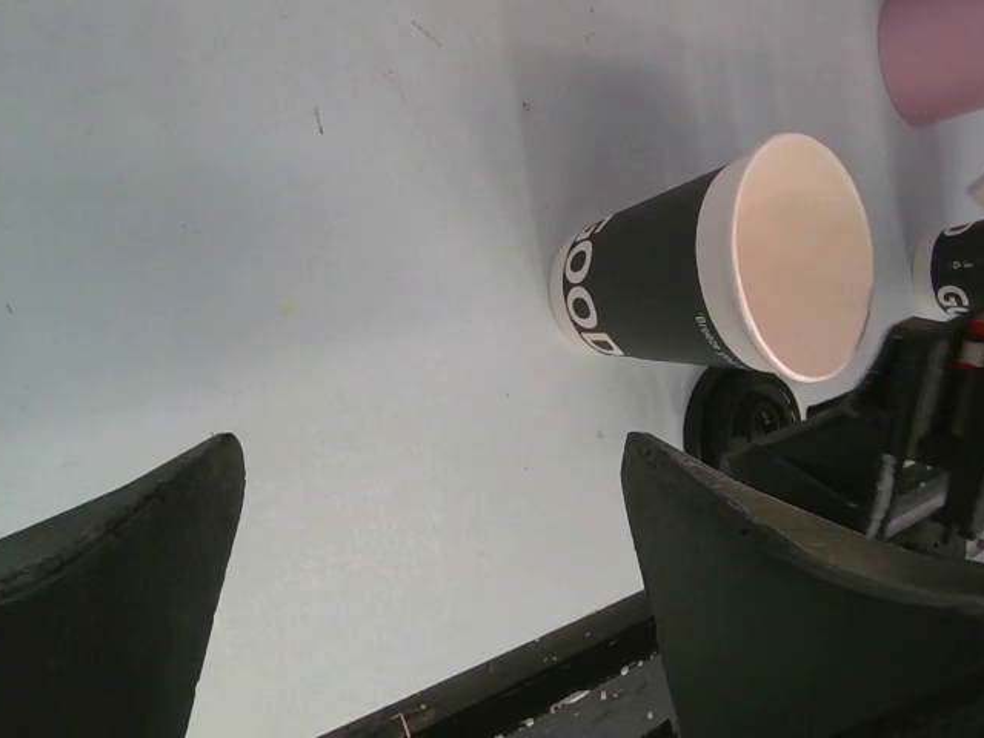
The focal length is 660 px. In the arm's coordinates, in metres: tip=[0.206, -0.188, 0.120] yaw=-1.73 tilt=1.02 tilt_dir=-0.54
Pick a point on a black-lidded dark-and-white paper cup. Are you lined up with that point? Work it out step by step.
Black-lidded dark-and-white paper cup: pixel (718, 277)
Spot straight below the gripper: (276, 427)
Error right in the picture ~ 0.116 m
Error up in the picture ~ 0.050 m
Picture right, in the arm's axes = (cos(yaw), sin(yaw)) = (cos(-1.73), sin(-1.73)) = (-0.159, -0.987)
Picture up, in the arm's axes = (-sin(yaw), cos(yaw)) = (0.987, -0.159)
Move = error right * picture right + error up * picture up = 0.116 * (-0.159, -0.987) + 0.050 * (0.987, -0.159) = (0.031, -0.122) m
Target = tip + move = (0.206, -0.188) + (0.031, -0.122) = (0.237, -0.310) m
Distance to move = sqrt(0.031**2 + (-0.122)**2) = 0.126 m
Lined up (within 0.02 m)? 0.126 >= 0.02, so no
